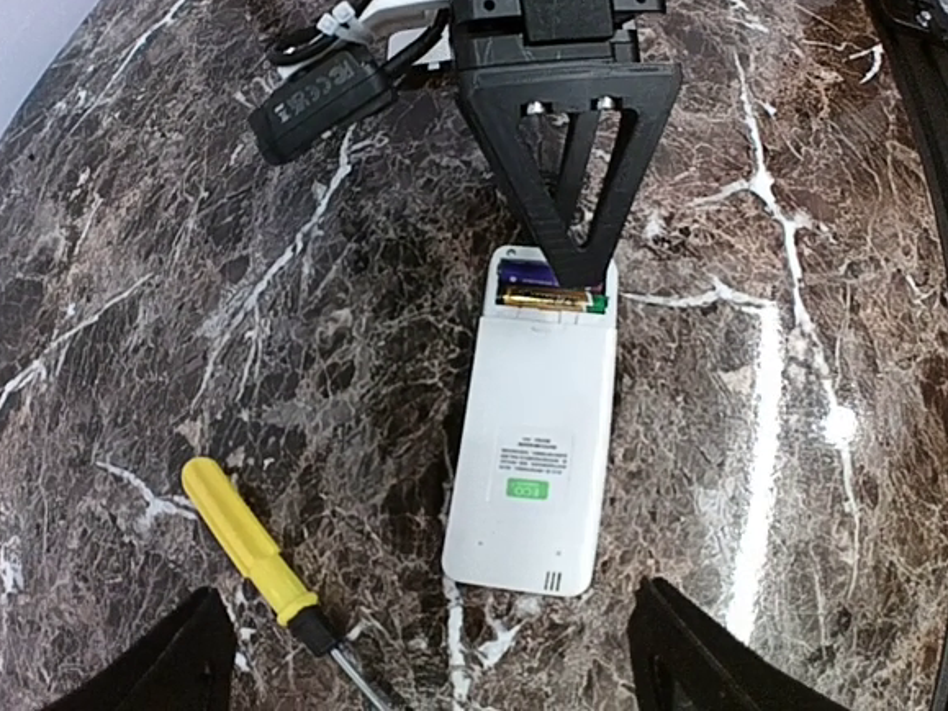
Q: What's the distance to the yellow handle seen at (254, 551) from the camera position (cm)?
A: about 20cm
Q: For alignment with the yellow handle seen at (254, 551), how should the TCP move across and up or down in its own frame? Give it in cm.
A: left 7cm; down 8cm
